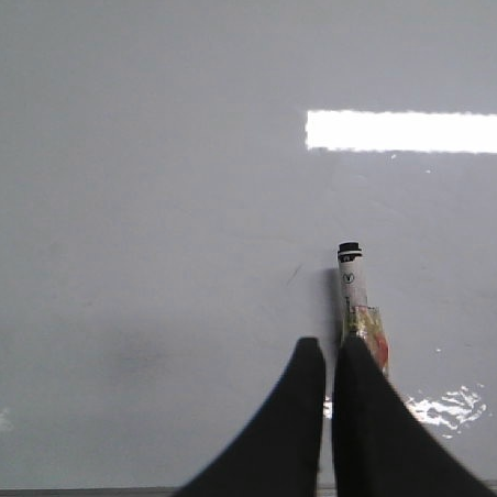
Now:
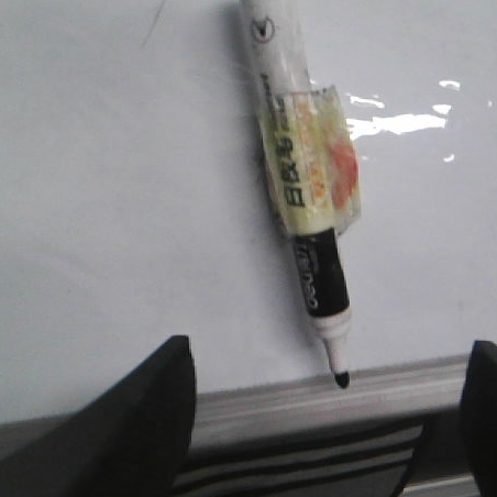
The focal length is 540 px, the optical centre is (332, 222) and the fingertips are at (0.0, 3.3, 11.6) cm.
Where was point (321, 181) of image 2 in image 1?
[369, 349]
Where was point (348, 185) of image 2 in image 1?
[382, 359]
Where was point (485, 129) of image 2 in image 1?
[456, 338]
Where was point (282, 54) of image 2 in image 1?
[356, 288]
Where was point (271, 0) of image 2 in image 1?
[353, 266]
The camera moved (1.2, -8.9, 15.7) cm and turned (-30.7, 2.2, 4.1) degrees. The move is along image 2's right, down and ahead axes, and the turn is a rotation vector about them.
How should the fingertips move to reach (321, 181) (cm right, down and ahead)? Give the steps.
Match in image 1: (369, 349)
Lens distortion: small
Without the rotation = (369, 349) rotated by (30.7, -2.2, -4.1) degrees = (347, 50)
Disparity in y = 50 - 181 = -131 px
Pixels from centre = 50 - 222 = -172 px
Depth = (focal length × move down - pixels from centre × move ahead) / disparity = (540 × (-8.9) - (-172) × 15.7) / (-131) = (-4806 - (-2700.4)) / (-131) = -2105.6 / (-131) = 16.1 cm
Right of the camera = (x - centre x) × depth / focal length = (321 - 332) × 16.1 / 540 = -0.3 cm
Down from the camera = (y - centre y) × depth / focal length = (181 - 222) × 16.1 / 540 = -1.2 cm
From the fingertips = (right, down, depth) - fingertips = (-0.3, -1.2, 16.1) - (0.0, 3.3, 11.6) = (-0.3, -4.5, 4.5) cm
Between the fingers? no
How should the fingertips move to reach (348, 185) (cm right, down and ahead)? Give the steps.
Match in image 1: (382, 359)
Lens distortion: small
Without the rotation = (382, 359) rotated by (30.7, -2.2, -4.1) degrees = (360, 59)
Disparity in y = 59 - 185 = -126 px
Pixels from centre = 59 - 222 = -163 px
Depth = (focal length × move down - pixels from centre × move ahead) / disparity = (540 × (-8.9) - (-163) × 15.7) / (-126) = (-4806 - (-2559.1)) / (-126) = -2246.9 / (-126) = 17.8 cm
Right of the camera = (x - centre x) × depth / focal length = (348 - 332) × 17.8 / 540 = 0.5 cm
Down from the camera = (y - centre y) × depth / focal length = (185 - 222) × 17.8 / 540 = -1.2 cm
From the fingertips = (right, down, depth) - fingertips = (0.5, -1.2, 17.8) - (0.0, 3.3, 11.6) = (0.5, -4.5, 6.2) cm
Between the fingers? no
